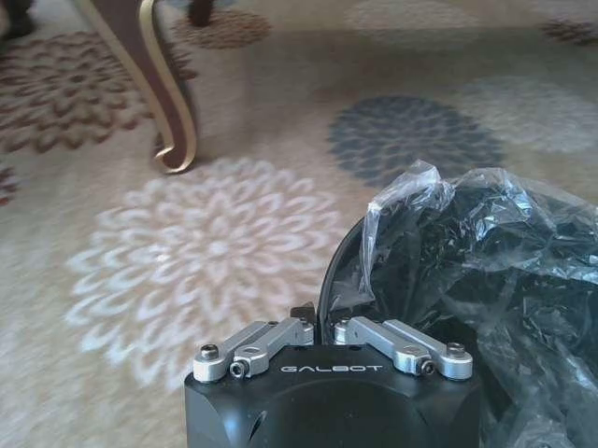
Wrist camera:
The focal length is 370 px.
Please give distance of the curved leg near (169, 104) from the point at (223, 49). about 55.3 centimetres
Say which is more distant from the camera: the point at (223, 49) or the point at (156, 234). the point at (223, 49)
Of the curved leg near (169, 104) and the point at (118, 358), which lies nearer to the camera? the point at (118, 358)
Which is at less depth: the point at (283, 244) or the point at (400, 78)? the point at (283, 244)
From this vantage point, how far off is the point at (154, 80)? about 56.8 centimetres
